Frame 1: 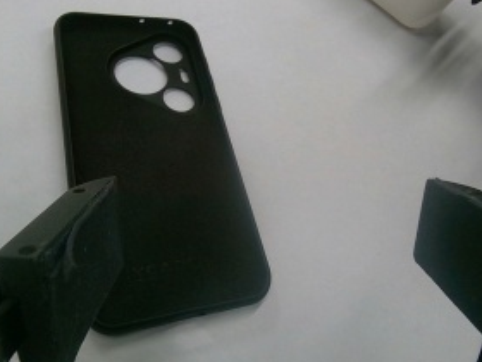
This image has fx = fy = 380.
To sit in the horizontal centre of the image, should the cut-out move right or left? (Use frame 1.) Right
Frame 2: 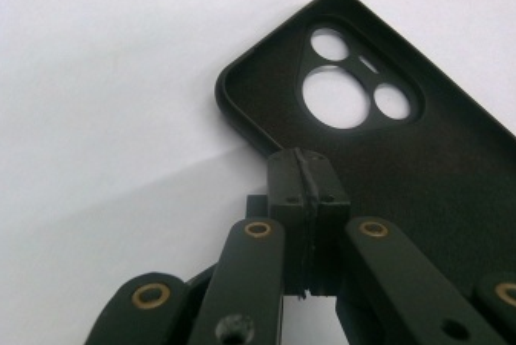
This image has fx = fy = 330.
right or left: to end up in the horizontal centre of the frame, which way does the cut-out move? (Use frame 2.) Left
